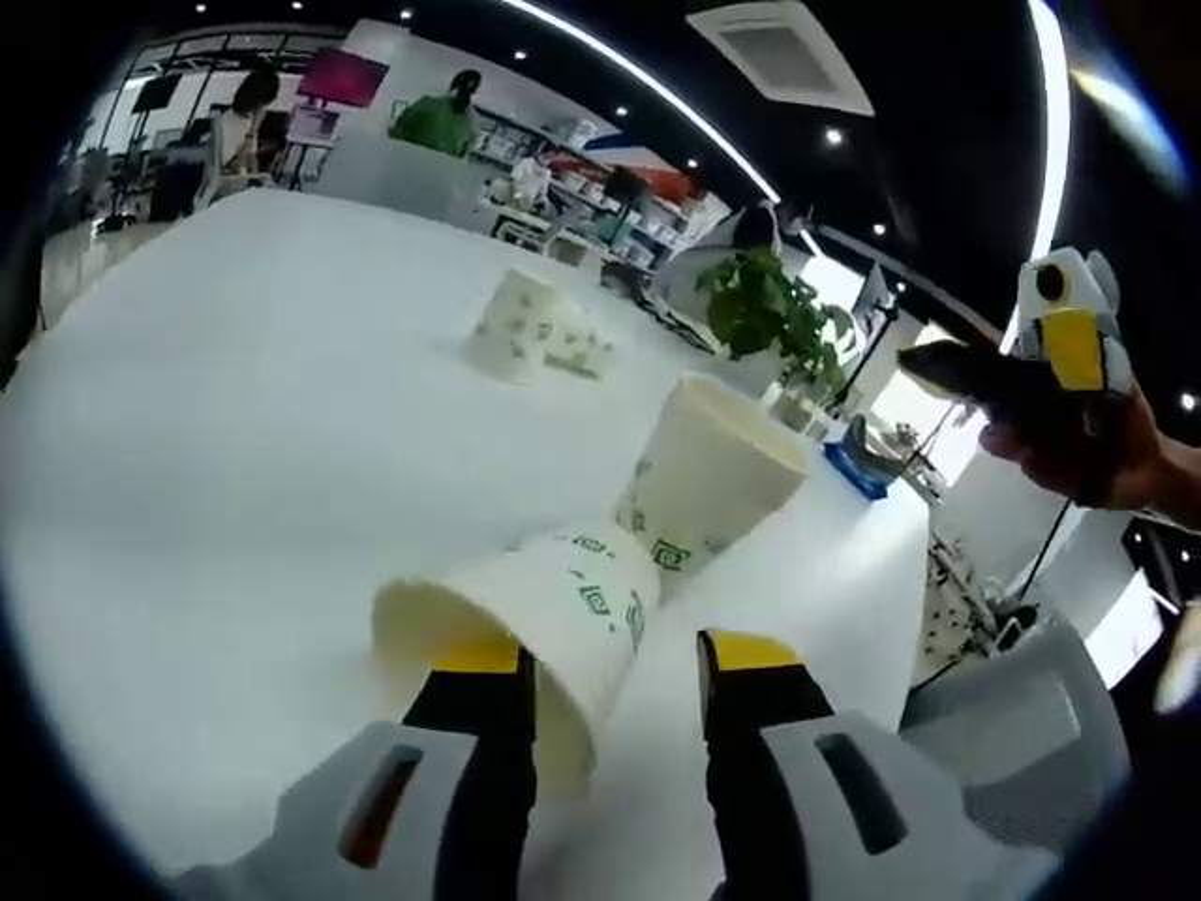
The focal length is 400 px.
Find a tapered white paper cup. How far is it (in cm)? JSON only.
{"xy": [719, 468], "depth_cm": 14.8}
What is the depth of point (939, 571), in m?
3.095
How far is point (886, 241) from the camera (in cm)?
348.1
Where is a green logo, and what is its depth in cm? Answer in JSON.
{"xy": [668, 558], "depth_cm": 17.5}
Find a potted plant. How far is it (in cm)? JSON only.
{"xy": [764, 310], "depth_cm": 69.6}
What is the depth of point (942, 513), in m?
3.673
